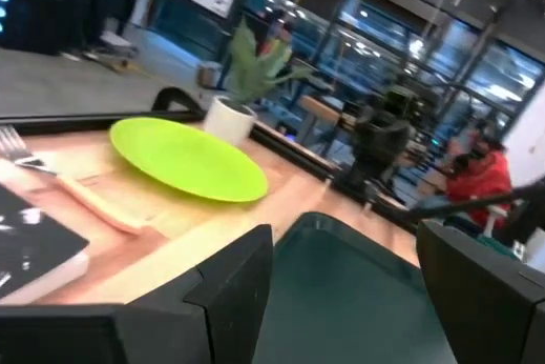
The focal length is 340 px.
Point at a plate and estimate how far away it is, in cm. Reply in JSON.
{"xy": [179, 154], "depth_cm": 57.1}
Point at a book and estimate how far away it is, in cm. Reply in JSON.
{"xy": [29, 257], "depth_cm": 25.0}
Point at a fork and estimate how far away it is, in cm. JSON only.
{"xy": [4, 136], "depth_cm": 38.1}
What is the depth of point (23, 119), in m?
0.410
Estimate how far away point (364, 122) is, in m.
0.591
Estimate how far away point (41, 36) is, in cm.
308.2
